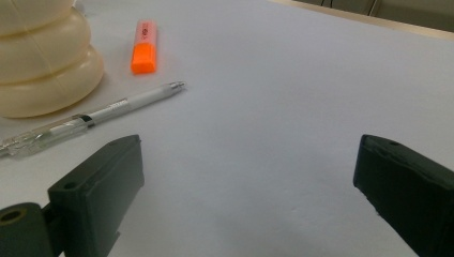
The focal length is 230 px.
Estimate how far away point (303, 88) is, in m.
0.220
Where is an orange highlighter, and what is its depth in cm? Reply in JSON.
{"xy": [144, 51], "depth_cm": 24.4}
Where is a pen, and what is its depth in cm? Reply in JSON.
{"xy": [29, 142], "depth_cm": 16.9}
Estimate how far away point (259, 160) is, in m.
0.161
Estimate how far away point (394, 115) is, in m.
0.195
